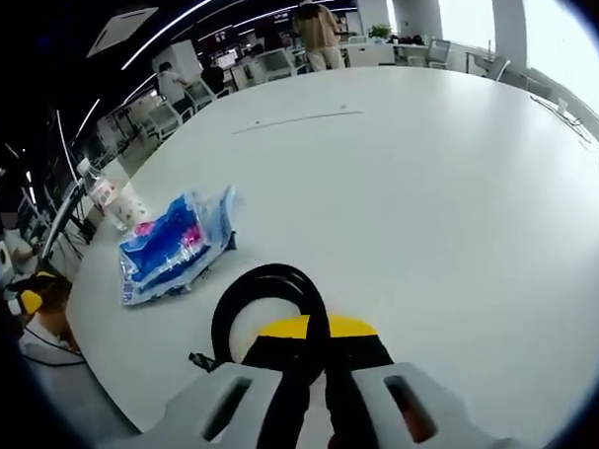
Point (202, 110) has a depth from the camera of 840 millimeters.
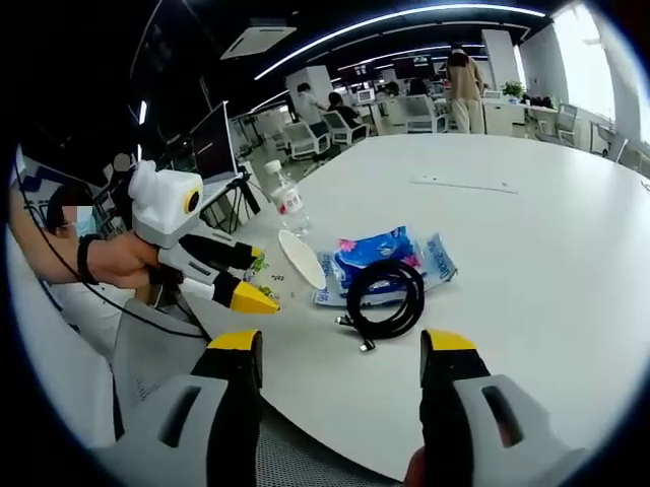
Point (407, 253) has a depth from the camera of 291 millimeters.
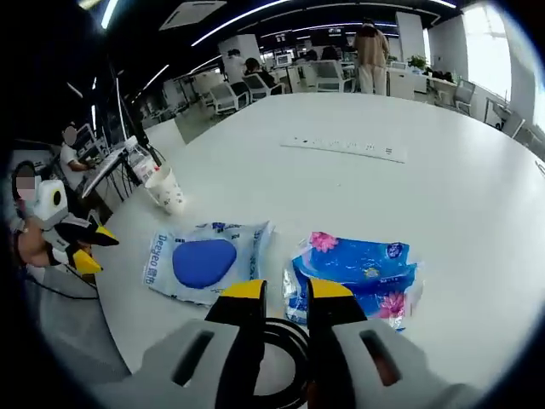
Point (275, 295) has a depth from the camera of 177 millimeters.
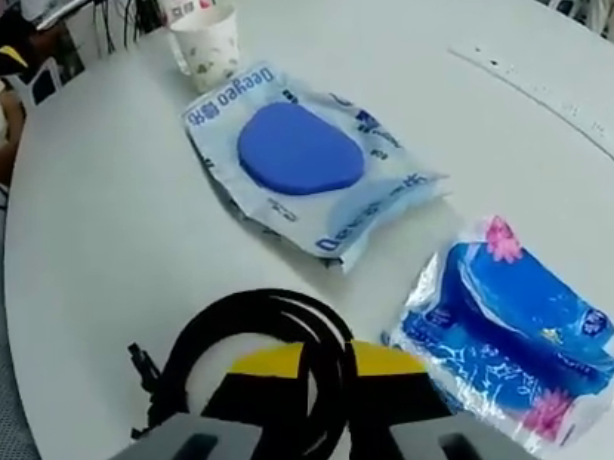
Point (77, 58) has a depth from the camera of 1322 millimeters.
